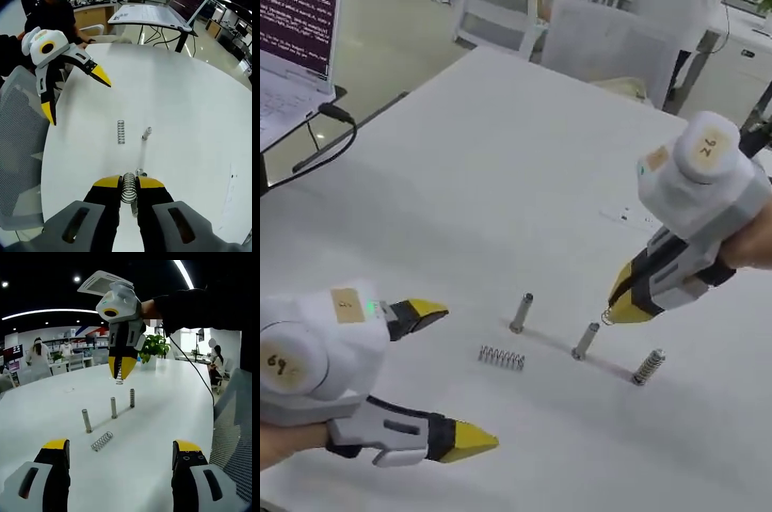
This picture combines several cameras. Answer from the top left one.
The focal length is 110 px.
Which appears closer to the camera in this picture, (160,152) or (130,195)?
(130,195)

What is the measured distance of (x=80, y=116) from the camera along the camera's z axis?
0.265 metres

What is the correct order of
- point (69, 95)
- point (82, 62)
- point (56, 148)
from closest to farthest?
point (82, 62) → point (56, 148) → point (69, 95)

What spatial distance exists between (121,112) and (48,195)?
29.9cm

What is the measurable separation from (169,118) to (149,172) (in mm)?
140

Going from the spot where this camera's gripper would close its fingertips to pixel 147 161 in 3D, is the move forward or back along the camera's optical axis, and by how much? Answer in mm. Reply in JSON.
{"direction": "forward", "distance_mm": 109}

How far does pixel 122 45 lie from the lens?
364mm

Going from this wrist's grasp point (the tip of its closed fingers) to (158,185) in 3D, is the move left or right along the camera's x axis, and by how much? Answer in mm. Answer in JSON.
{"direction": "right", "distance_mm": 24}

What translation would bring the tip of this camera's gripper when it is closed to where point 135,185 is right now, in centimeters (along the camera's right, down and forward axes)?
(0.6, -0.1, -2.1)

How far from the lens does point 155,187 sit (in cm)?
8.1

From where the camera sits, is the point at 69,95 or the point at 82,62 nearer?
the point at 82,62

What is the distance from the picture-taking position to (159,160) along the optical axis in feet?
0.766

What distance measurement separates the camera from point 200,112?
27.4 centimetres

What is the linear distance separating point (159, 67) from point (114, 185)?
360mm

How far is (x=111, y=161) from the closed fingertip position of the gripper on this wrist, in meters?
0.115

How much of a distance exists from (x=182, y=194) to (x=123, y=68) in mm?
394

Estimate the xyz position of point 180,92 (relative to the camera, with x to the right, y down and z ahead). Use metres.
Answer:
(0.164, -0.102, 0.293)

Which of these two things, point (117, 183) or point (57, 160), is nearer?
point (117, 183)

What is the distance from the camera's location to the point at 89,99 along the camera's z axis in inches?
11.02

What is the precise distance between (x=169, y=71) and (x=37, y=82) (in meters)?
0.373

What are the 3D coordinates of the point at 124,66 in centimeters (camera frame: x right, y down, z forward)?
(-0.4, -19.4, 32.1)

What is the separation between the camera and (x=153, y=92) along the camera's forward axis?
289mm

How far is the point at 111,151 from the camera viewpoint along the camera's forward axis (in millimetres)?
240

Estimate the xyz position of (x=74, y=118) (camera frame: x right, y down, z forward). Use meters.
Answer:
(-0.131, -0.019, 0.263)

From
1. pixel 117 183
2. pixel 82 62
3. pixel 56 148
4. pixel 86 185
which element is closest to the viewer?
pixel 117 183

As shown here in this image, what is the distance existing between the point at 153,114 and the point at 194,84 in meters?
0.203

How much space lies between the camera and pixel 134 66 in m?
0.321
